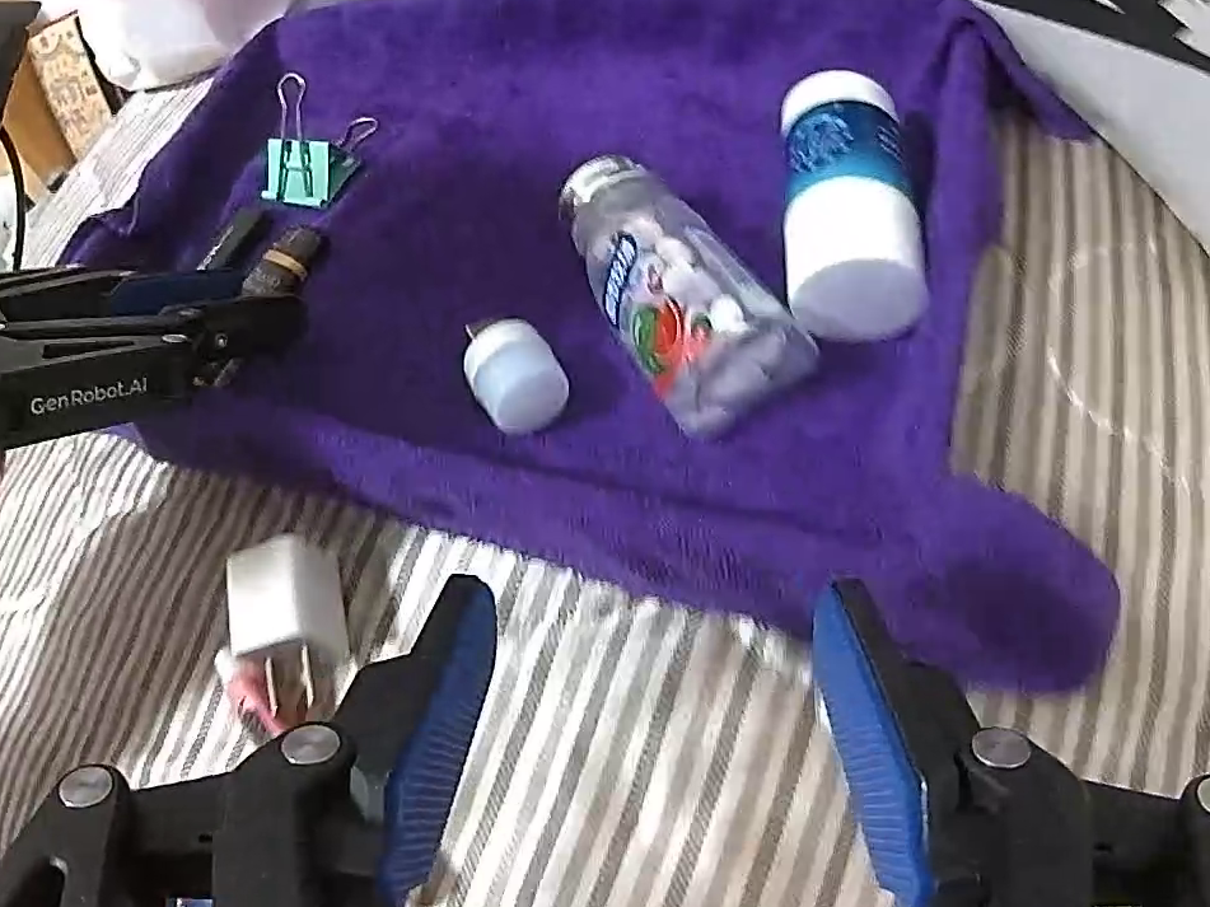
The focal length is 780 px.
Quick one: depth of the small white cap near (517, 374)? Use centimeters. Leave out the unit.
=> 19.8
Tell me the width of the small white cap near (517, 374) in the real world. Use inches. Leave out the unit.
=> 1.0
